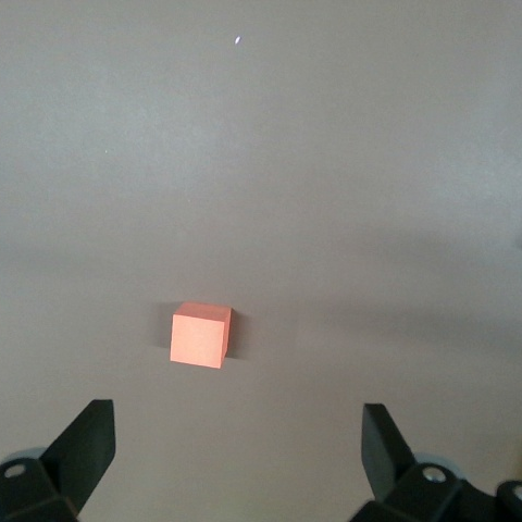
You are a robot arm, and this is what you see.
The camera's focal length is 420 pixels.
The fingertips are 15.1 inches off the table.
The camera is 20.9 inches above the table.
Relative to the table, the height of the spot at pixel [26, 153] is 0.0 inches.
